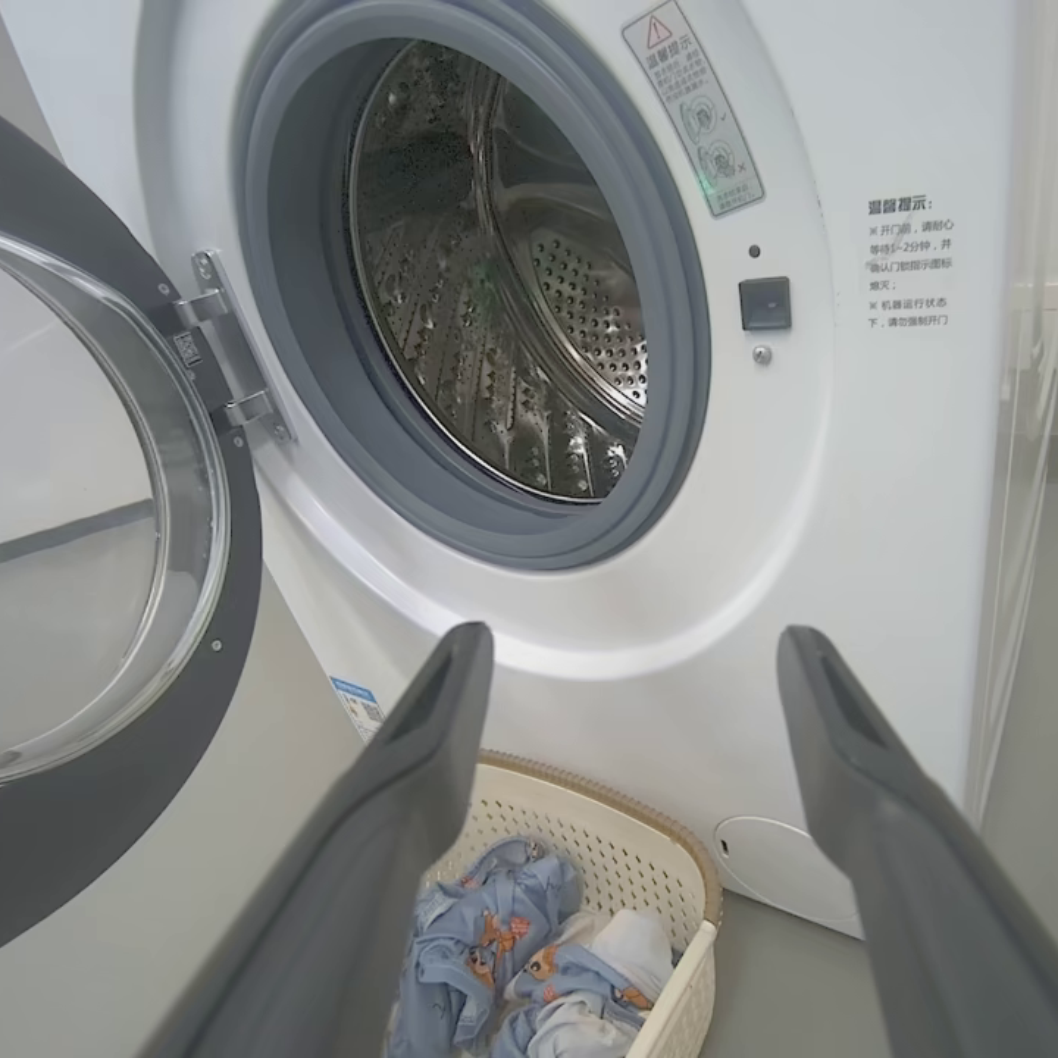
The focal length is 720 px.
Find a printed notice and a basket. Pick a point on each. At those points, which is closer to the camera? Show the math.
Printed notice: pixel (911, 225), depth ≈ 25.5 cm
Basket: pixel (650, 872), depth ≈ 53.0 cm
Comparison: 25.5 < 53.0
Answer: printed notice
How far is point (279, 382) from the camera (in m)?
0.533
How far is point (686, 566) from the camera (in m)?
0.424
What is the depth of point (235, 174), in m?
0.441
